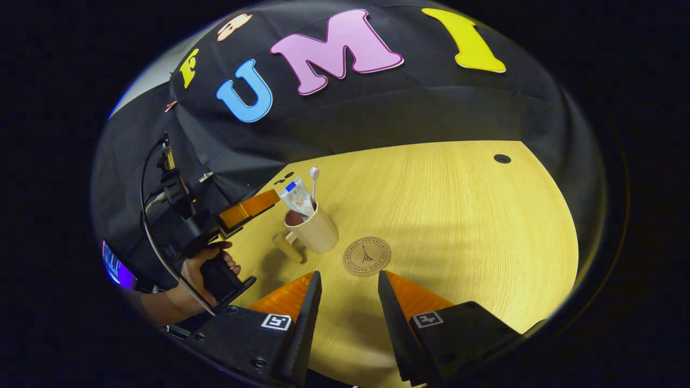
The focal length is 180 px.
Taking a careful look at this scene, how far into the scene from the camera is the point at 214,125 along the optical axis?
27.03 inches

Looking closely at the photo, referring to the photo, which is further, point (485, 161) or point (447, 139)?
point (447, 139)

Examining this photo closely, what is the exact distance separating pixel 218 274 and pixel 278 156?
76.1 cm

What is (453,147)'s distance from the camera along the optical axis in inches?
17.41

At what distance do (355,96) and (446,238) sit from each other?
0.513 meters

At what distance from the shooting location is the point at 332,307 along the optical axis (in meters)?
0.232

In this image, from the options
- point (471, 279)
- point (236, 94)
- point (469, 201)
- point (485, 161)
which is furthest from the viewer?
point (236, 94)

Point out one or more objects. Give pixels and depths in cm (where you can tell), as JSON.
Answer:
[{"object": "black cloth wall", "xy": [377, 118], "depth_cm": 51.2}, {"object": "toothbrush", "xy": [313, 184]}, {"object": "cup", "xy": [316, 231], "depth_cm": 31.7}, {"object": "coaster", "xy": [366, 255], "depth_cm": 29.6}]

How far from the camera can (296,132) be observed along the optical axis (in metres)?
0.670

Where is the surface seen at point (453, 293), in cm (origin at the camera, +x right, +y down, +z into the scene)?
(14.9, 15.0, 17.0)

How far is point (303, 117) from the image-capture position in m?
0.588

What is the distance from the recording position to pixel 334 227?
0.370m

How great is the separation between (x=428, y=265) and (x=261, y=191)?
834 mm

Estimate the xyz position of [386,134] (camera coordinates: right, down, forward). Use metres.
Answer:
(0.142, -0.256, 0.563)

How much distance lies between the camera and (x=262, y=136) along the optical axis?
0.717 meters

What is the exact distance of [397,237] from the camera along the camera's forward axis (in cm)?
29.9

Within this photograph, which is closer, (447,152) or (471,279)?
(471,279)

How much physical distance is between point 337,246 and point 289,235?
0.332 feet
